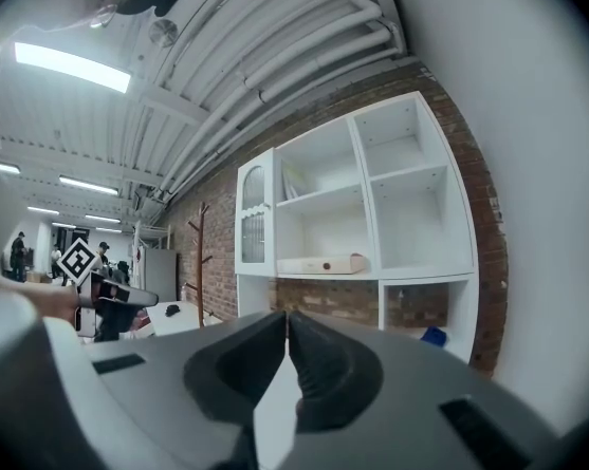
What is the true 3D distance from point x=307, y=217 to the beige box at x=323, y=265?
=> ~40.0 centimeters
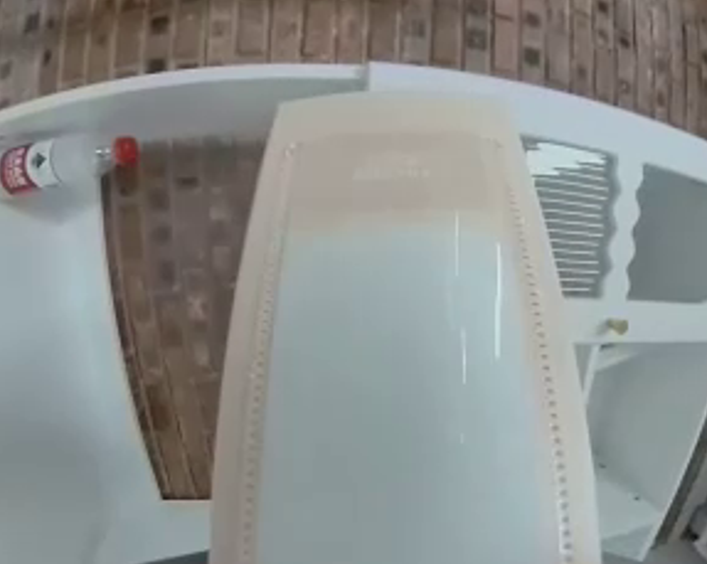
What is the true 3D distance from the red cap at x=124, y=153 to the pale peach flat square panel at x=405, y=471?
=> ~50.7 centimeters
